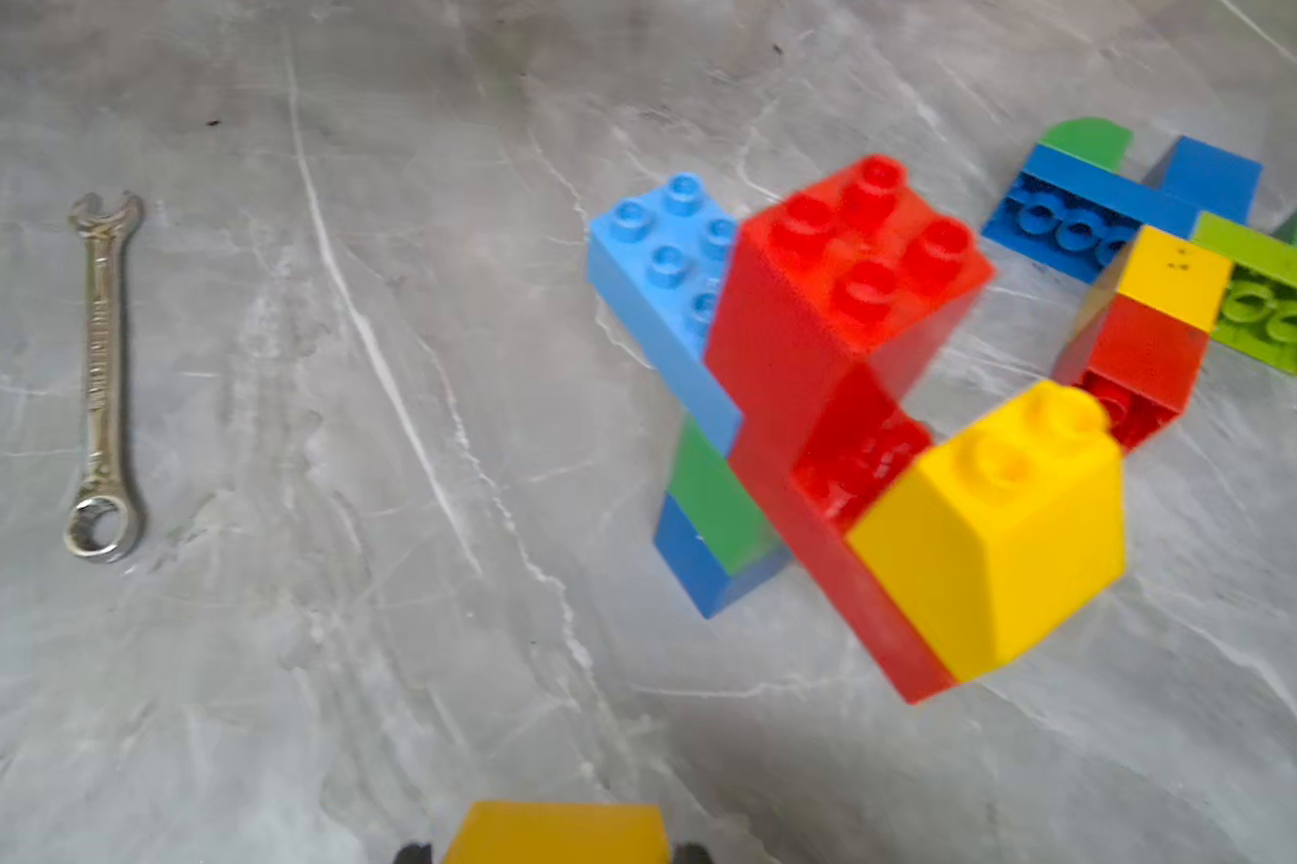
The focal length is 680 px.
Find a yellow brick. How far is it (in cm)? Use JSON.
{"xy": [989, 541], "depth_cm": 10.4}
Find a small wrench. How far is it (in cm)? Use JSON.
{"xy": [106, 499], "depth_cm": 24.0}
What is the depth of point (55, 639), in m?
0.228
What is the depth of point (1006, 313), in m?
0.282
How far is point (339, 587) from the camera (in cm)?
23.5
